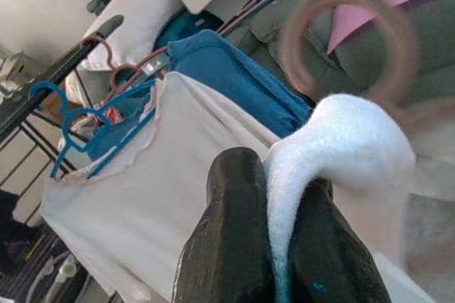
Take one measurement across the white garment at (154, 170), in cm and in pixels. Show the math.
Actual span ~ 43.9 cm
Edge pixels: (87, 270), (210, 89)
Span in pixels = sqrt((210 - 87)**2 + (270 - 89)**2) = 219 px
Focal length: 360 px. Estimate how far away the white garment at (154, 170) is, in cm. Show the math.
Distance from the camera = focal length * actual span / span in pixels = 360 * 43.9 / 219 = 72.2 cm
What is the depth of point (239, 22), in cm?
112.9
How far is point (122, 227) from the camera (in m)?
0.704
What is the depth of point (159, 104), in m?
0.647
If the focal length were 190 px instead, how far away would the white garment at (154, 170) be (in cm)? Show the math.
Distance from the camera = focal length * actual span / span in pixels = 190 * 43.9 / 219 = 38.1 cm
